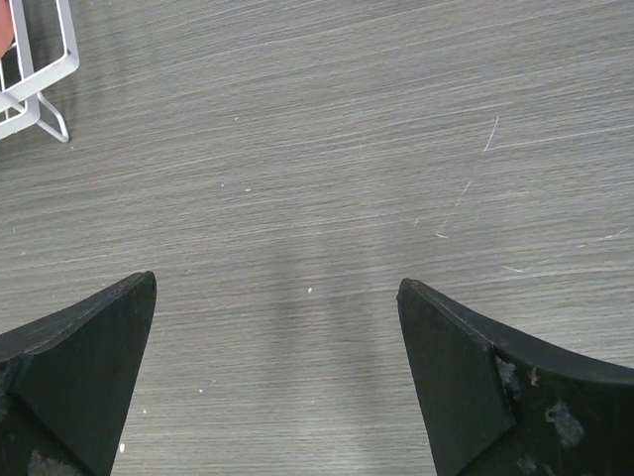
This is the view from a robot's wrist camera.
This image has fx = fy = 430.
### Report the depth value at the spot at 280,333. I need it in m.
About 0.293 m.

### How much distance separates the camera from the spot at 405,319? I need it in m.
About 0.144 m.

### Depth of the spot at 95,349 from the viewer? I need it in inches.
About 3.9 in.

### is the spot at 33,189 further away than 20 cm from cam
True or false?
True.

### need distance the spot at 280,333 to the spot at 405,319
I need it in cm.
About 16.3 cm.

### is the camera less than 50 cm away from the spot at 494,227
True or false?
True.

